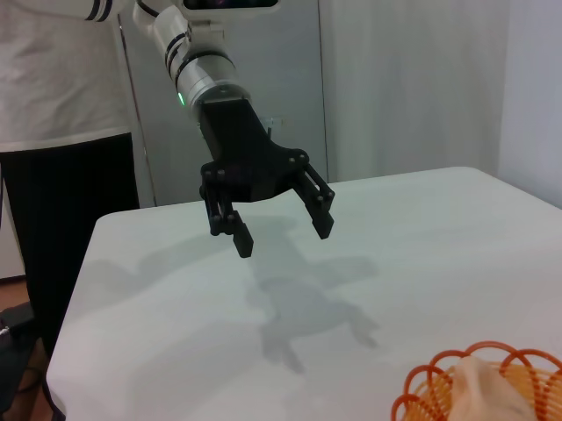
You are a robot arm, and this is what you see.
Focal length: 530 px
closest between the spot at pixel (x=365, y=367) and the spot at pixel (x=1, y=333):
The spot at pixel (x=365, y=367).
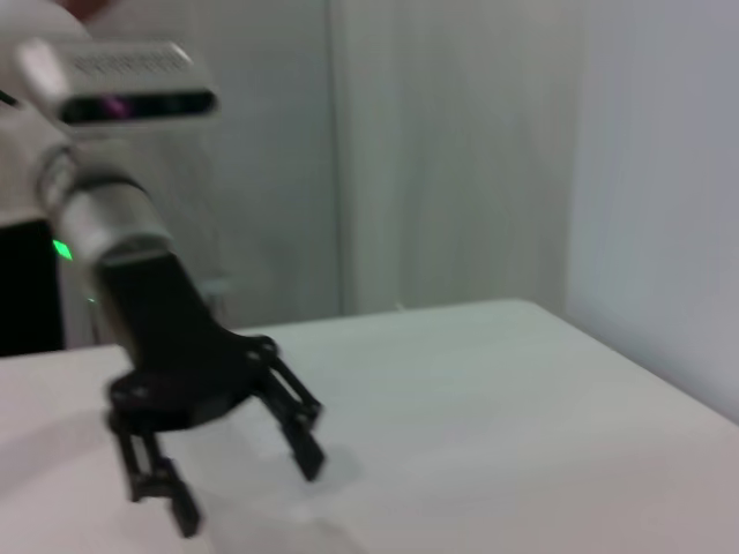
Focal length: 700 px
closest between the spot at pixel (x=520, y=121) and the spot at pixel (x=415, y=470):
The spot at pixel (x=415, y=470).
